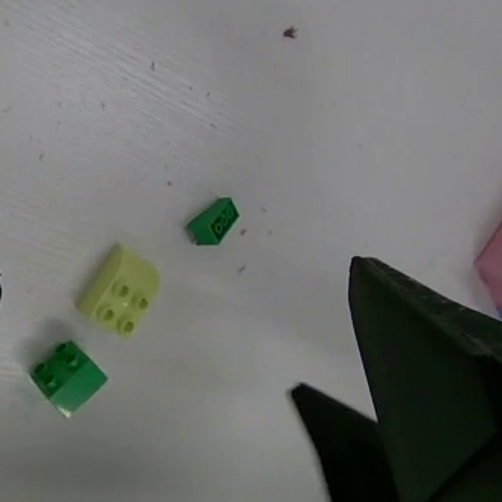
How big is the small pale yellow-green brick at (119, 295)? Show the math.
Real span ≈ 4.6 cm
Edge pixels: (101, 323), (144, 259)
Apparent span = sqrt((144 - 101)^2 + (323 - 259)^2) = 77 px
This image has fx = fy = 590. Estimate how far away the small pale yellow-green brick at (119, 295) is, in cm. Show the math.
Depth = focal length * real span / apparent span = 590 * 4.6 / 77 = 35.2 cm
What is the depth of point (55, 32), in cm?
32.2
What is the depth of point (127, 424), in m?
0.386
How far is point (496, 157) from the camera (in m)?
0.569
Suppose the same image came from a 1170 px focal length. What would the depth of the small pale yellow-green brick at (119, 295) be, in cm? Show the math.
Depth = focal length * real span / apparent span = 1170 * 4.6 / 77 = 69.9 cm
